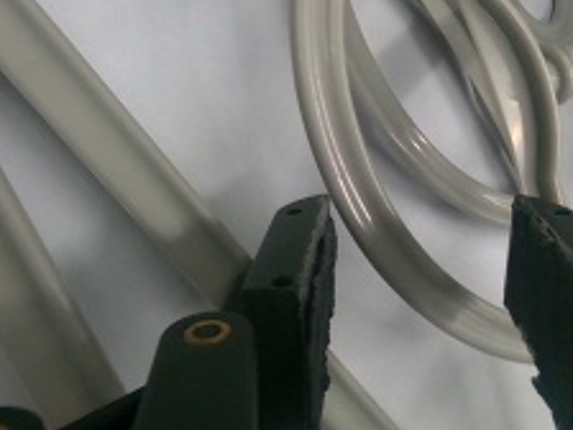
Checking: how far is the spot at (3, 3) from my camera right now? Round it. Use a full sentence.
The camera's distance to the spot at (3, 3) comes out to 9 centimetres.
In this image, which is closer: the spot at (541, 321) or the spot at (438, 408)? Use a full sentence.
Checking the spot at (541, 321) against the spot at (438, 408), the one with less depth is the spot at (541, 321).
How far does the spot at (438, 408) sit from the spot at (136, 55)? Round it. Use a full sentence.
Going straight from the spot at (136, 55) to the spot at (438, 408) covers 10 centimetres.
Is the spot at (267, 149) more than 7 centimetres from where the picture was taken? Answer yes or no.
yes
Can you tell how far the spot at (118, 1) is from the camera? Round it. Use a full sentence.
The estimated depth of the spot at (118, 1) from the camera is 11 centimetres.
